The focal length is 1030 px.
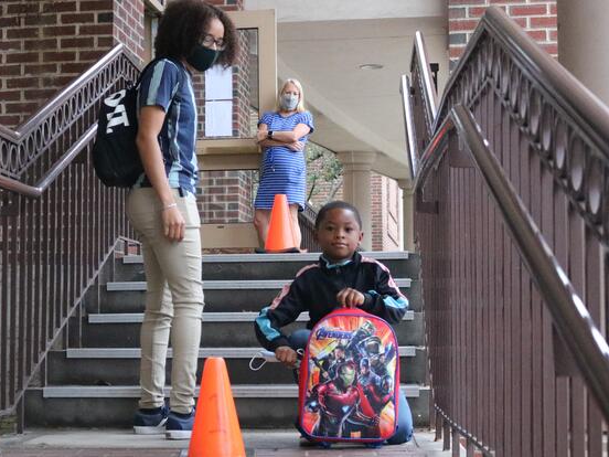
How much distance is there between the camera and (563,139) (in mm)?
2076

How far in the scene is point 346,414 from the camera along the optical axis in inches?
147

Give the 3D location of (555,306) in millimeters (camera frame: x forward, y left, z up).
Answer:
(1915, -466, -144)

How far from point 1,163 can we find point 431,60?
8445 millimetres

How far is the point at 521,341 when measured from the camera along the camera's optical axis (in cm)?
253

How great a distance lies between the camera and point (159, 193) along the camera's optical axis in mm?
4079

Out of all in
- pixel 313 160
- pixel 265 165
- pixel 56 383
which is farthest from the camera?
pixel 313 160

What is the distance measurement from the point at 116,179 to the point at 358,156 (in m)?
15.5

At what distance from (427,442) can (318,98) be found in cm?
1048

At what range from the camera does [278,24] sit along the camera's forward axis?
9.70 m

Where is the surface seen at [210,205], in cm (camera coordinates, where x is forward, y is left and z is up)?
(958, 88, 21)

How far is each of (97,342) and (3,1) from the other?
2.78 metres

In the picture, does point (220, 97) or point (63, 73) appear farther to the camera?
point (220, 97)

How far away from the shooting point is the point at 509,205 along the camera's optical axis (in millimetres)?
2416

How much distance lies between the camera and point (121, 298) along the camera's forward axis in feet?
18.7

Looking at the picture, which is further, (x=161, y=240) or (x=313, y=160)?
(x=313, y=160)

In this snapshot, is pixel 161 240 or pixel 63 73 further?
pixel 63 73

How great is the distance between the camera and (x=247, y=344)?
17.1 ft

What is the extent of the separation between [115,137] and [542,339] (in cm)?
236

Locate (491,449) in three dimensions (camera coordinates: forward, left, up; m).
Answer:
(2.88, -0.52, -0.62)

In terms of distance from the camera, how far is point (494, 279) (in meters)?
2.88

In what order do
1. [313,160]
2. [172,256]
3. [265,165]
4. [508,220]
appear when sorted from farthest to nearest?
[313,160] > [265,165] > [172,256] > [508,220]

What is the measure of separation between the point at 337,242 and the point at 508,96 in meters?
1.46
